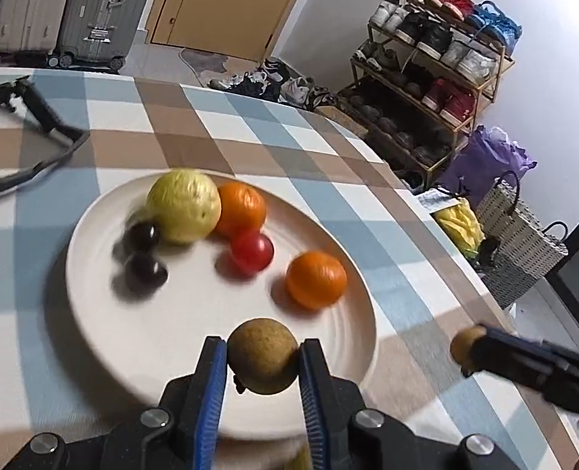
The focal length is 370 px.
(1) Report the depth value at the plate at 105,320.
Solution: 19.9 cm.
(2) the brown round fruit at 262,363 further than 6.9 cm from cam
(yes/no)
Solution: Yes.
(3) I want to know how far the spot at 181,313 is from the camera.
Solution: 23.5 cm.
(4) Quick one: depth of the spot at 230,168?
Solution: 40.3 cm.
